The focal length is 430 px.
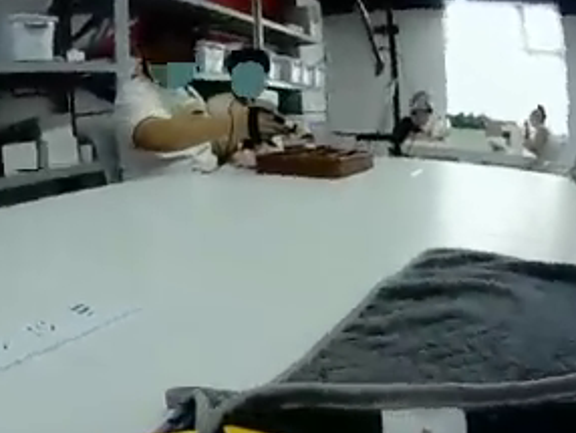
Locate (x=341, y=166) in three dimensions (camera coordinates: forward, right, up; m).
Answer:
(1.151, 0.147, 0.136)

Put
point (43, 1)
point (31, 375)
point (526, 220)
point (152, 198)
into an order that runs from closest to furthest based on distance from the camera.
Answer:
point (31, 375) → point (526, 220) → point (152, 198) → point (43, 1)

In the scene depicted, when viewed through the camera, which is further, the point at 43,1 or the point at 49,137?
the point at 49,137

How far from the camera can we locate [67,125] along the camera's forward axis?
2499 millimetres

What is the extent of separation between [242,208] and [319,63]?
5.001m

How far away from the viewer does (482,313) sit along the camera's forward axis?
0.319 meters

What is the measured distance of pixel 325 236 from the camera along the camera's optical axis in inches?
22.20

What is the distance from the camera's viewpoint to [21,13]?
1.803 metres

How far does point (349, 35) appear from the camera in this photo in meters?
5.674

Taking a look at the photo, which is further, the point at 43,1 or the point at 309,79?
the point at 309,79

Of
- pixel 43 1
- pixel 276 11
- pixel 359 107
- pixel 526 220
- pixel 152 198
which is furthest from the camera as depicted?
pixel 359 107

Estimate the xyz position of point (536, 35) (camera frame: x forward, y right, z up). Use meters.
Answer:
(4.826, 3.589, 2.507)

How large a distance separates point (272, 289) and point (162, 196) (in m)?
0.553

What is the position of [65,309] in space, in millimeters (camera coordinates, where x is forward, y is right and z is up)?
(317, -185, -78)

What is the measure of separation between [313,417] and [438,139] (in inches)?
160.11

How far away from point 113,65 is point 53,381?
2509 millimetres

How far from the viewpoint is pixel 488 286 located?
366mm

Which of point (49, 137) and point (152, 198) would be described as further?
point (49, 137)

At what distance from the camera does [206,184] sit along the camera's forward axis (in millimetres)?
1034

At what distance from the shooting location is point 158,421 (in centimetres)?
19.4

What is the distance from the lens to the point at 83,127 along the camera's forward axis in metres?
2.636

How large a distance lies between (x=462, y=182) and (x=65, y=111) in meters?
2.902

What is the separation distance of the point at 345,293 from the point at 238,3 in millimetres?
4939
